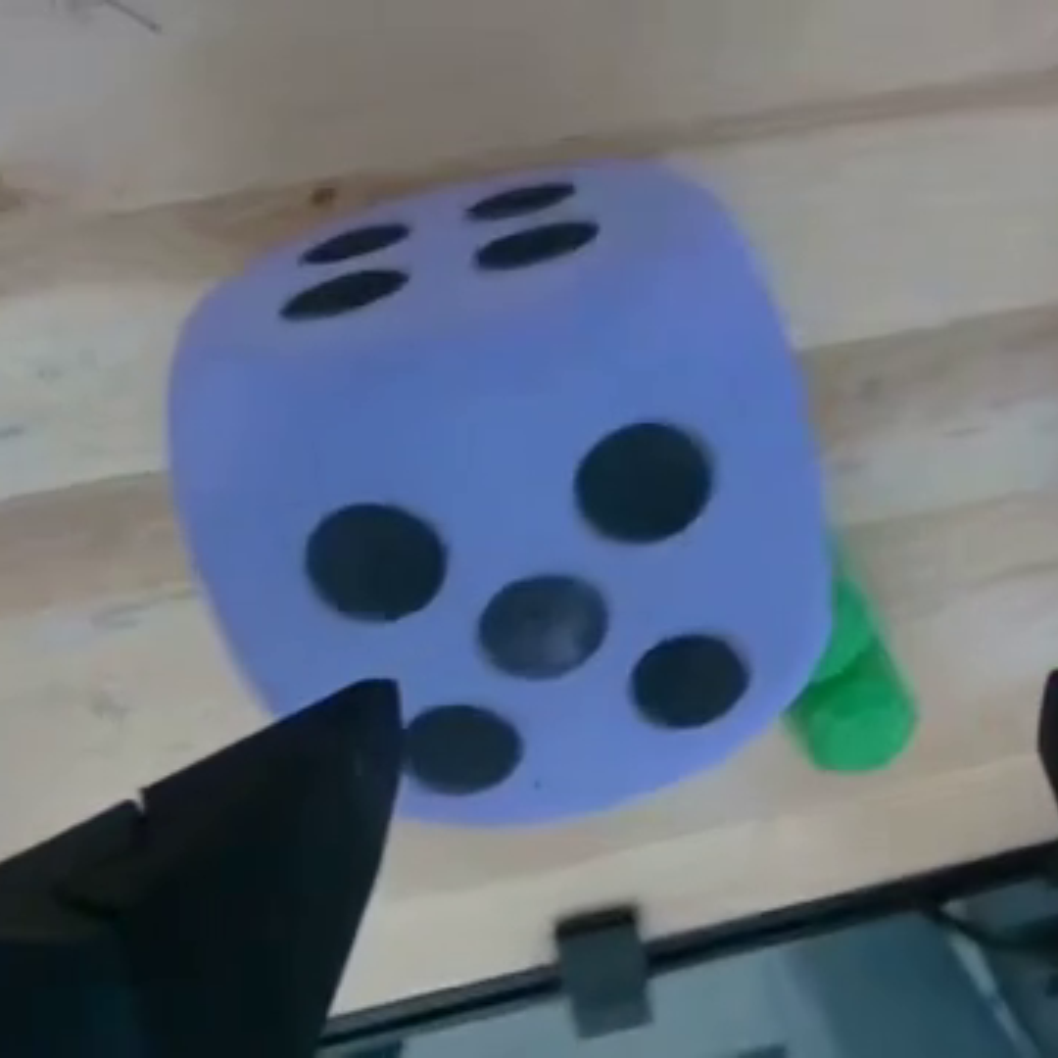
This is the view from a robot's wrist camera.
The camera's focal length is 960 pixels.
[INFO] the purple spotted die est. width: 3.0 inches.
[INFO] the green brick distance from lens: 8.1 inches.
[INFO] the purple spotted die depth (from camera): 4.3 inches.
